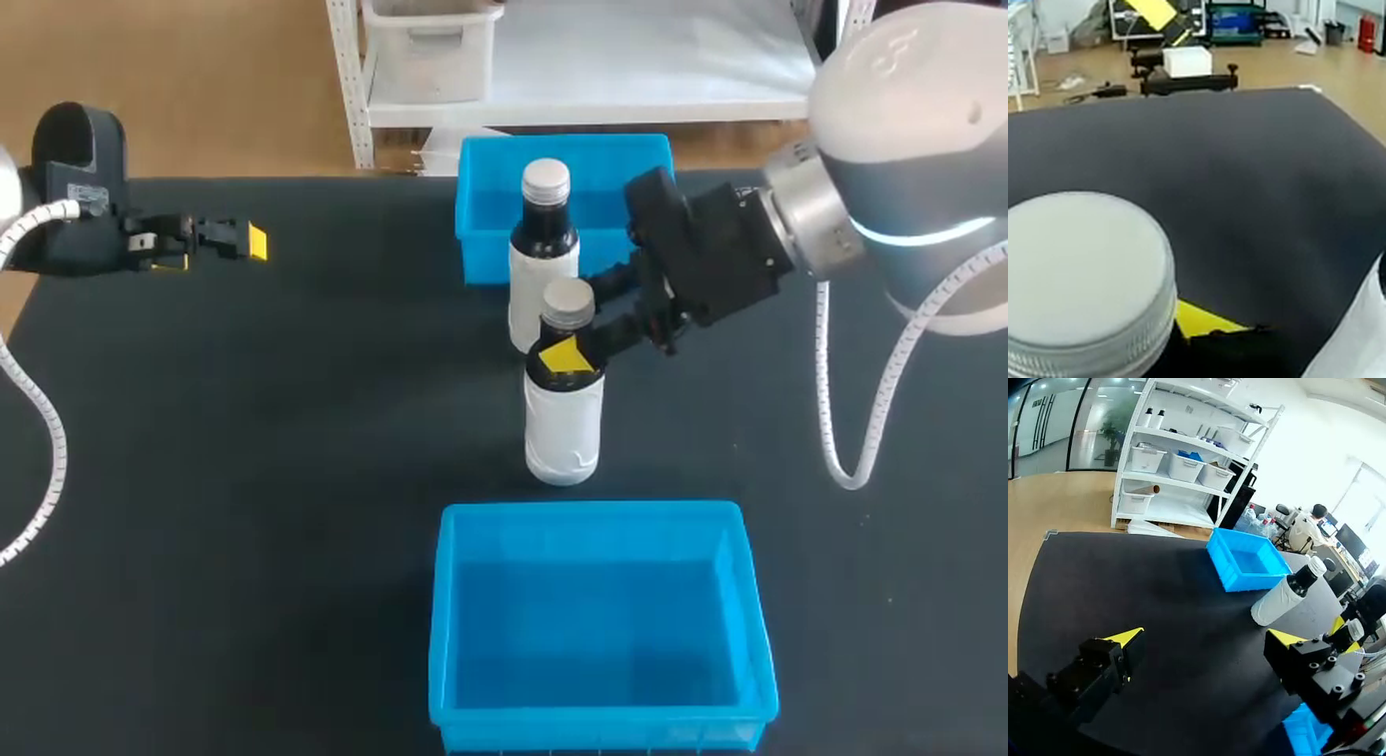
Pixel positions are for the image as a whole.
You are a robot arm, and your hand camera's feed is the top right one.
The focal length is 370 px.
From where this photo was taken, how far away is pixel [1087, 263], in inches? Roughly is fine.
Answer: 3 in
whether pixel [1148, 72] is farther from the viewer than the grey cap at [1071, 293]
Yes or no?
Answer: yes
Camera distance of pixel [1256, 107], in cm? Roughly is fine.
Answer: 59 cm
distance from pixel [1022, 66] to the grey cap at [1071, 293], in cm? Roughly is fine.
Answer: 297 cm
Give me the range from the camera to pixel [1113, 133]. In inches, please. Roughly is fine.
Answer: 20 in
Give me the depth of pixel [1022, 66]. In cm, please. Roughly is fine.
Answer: 254 cm
